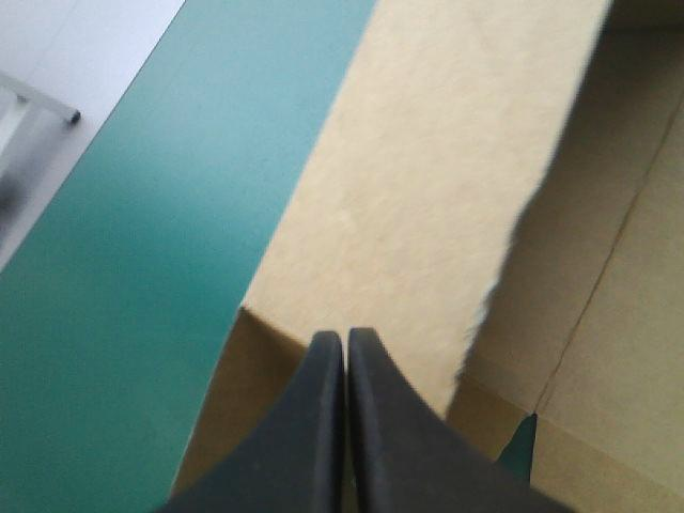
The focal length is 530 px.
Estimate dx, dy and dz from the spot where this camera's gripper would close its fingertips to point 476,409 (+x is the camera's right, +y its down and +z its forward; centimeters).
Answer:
(9.0, 8.8, 23.2)

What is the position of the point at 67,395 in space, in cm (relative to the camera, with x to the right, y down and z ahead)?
(-24.1, 14.9, 47.8)

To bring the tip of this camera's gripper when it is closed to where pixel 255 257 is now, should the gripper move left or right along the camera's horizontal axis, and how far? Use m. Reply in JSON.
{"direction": "left", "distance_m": 0.071}

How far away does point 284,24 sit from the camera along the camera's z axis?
51.1cm

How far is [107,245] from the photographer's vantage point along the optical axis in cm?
51.5

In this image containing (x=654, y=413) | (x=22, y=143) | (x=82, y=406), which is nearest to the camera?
(x=654, y=413)

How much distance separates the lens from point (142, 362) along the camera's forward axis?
1.507ft

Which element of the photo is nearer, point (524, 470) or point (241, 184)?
point (524, 470)

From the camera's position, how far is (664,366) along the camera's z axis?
322 millimetres

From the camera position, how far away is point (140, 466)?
0.430m

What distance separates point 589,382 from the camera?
333 mm

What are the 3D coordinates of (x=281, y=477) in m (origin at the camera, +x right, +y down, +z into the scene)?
(-0.007, 0.030, 0.065)

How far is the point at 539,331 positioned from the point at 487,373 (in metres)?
0.044

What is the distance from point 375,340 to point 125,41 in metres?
1.966

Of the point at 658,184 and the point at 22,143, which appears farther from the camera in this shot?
the point at 22,143

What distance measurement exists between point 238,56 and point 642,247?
388mm

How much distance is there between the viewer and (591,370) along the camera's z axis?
335 mm

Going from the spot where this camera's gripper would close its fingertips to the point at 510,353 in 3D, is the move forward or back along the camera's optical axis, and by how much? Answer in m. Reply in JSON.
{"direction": "forward", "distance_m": 0.233}

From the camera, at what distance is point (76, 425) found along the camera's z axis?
0.465 m

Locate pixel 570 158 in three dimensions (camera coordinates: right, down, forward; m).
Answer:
(0.163, -0.050, 0.374)

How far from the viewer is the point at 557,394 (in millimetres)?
337

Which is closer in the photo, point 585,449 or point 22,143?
point 585,449

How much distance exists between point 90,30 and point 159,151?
5.487 feet

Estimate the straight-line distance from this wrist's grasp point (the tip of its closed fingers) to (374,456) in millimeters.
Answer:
49

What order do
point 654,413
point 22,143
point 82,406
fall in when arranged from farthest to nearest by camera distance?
point 22,143 > point 82,406 > point 654,413

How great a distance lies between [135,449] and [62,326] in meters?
0.147

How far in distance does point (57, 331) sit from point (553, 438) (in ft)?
1.434
